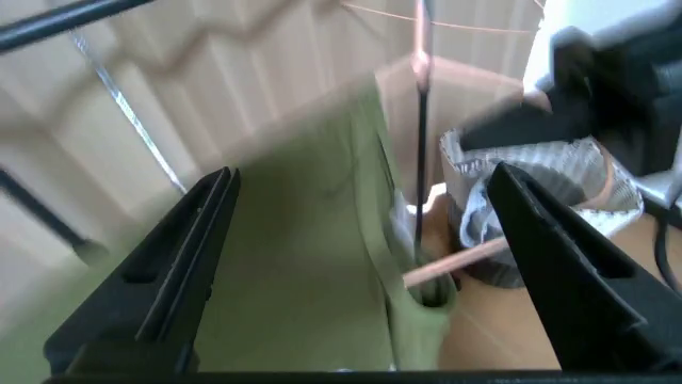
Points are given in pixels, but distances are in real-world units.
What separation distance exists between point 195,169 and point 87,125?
18.7 centimetres

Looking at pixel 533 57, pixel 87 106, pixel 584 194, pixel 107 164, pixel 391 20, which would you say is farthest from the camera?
pixel 533 57

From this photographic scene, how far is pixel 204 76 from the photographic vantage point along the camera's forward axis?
653mm

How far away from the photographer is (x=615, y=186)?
93.4 centimetres

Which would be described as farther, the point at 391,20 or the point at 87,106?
the point at 391,20

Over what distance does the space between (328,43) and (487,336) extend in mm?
1001

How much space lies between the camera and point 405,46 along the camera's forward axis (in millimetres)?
966

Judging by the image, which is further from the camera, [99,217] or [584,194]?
[584,194]

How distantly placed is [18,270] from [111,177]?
0.236 metres

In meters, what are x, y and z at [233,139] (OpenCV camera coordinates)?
(-0.227, -0.114, 0.770)

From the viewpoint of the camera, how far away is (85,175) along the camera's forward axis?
2.127 ft

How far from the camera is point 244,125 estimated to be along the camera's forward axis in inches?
29.07

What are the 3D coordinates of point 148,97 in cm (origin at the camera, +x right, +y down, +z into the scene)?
(-30.8, -15.3, 57.1)

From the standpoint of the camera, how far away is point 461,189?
993 millimetres

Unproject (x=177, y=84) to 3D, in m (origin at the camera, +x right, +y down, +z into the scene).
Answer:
(-0.302, -0.201, 0.660)

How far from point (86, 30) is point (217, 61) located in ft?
0.651

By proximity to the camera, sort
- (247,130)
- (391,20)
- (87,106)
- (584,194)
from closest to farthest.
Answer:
(87,106) < (247,130) < (391,20) < (584,194)

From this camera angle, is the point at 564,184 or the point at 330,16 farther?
the point at 564,184

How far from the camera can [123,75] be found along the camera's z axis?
0.536m

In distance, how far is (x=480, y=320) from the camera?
1.148 metres

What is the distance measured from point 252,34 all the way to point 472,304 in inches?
41.85

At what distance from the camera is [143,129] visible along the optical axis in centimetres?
60.7

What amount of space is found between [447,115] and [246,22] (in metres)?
0.832
